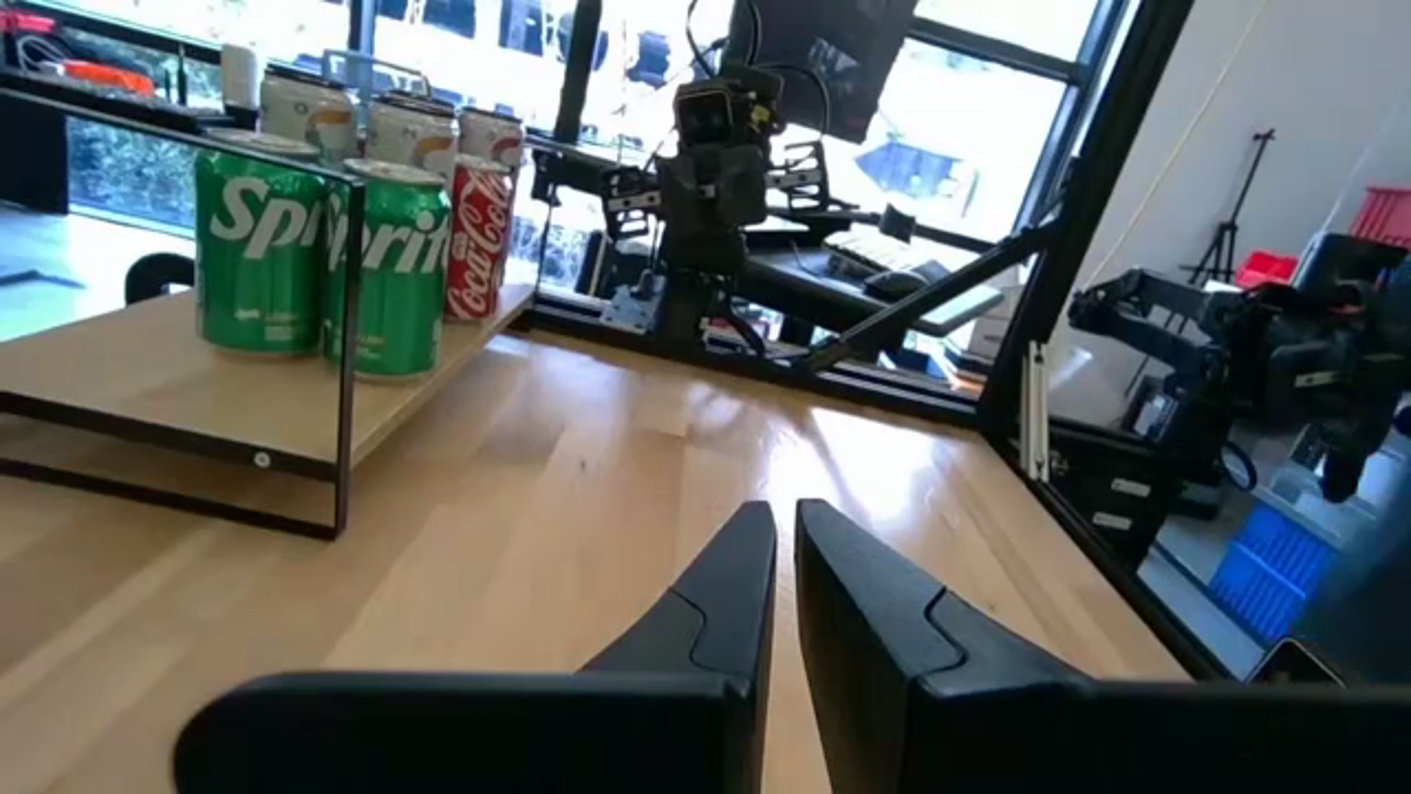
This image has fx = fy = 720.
### Next, the distance between the green can at (256, 199) and the red cola can at (481, 179). In centimetres, please.
17.4

### Before I go further, how long is the green can at (256, 199), in centimetres?
10.7

### Work out which of the green can at (256, 199) and the red cola can at (481, 179) is closer to the camera.
green can

